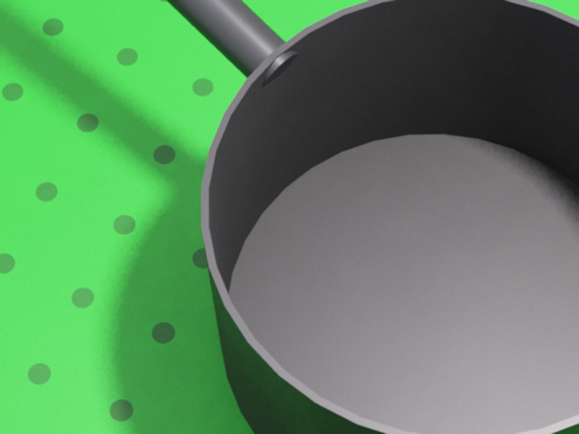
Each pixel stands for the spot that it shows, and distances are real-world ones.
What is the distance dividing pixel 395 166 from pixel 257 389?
0.164 meters

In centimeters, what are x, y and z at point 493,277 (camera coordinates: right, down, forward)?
(9.1, 2.7, 80.3)

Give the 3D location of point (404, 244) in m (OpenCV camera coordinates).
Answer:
(0.052, 0.013, 0.811)

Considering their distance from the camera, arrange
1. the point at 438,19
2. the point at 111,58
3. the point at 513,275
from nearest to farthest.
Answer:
the point at 438,19 → the point at 513,275 → the point at 111,58

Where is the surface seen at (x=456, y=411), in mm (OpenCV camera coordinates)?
(72, 84, 774)

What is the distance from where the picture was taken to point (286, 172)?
81.3 centimetres

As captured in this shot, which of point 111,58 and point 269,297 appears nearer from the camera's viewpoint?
point 269,297

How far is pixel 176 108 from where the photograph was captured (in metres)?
0.849

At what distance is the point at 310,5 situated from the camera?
0.875m

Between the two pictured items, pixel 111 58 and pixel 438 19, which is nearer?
pixel 438 19

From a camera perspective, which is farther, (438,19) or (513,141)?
(513,141)

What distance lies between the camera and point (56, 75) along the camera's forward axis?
85.7cm

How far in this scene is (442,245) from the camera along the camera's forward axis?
0.811 metres

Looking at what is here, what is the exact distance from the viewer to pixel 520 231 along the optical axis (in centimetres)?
81.4

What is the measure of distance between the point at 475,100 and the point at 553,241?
7.4cm

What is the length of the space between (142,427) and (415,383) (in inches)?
4.73

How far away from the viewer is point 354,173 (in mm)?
828

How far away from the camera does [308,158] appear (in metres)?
0.819

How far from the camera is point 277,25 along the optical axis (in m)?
0.870

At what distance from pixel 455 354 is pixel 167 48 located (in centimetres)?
20.9

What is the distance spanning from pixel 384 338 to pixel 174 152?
0.447 feet

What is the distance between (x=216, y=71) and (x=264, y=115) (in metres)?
0.113

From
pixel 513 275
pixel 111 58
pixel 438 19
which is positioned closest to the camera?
pixel 438 19
